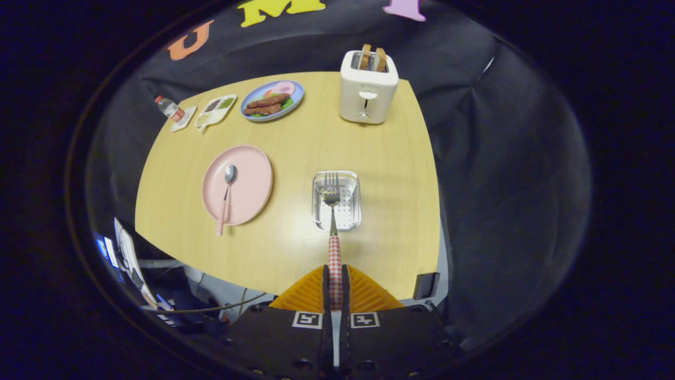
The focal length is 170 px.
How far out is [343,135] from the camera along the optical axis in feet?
1.341

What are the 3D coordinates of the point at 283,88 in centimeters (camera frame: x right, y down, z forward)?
(-19.2, -39.1, 42.7)

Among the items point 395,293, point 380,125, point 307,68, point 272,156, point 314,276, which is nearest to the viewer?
point 314,276

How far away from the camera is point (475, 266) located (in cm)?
59.7

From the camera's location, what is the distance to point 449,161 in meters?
0.792

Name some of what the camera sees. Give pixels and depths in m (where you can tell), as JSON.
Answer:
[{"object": "little bottle", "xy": [169, 108]}, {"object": "small divided tray", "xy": [215, 110], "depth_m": 0.400}, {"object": "pink plate", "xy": [253, 179], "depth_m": 0.361}, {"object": "wire cutlery holder", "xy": [349, 214]}, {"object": "wooden table", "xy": [295, 253], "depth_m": 0.326}, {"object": "white toaster", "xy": [367, 87], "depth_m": 0.286}]

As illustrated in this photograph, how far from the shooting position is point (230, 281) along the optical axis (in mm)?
289

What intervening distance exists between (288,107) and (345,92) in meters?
0.171

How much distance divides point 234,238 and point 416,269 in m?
0.426

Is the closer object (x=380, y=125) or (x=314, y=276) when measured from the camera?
(x=314, y=276)

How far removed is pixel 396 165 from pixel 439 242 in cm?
23.9

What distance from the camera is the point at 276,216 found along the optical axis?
1.133 feet

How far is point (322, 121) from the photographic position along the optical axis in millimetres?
419

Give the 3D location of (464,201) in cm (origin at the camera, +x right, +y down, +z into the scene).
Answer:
(63.7, 5.1, 71.9)

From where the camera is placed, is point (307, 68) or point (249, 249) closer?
point (249, 249)

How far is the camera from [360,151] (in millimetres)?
398

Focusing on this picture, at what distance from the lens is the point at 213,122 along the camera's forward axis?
0.390 meters

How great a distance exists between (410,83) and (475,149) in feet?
1.534
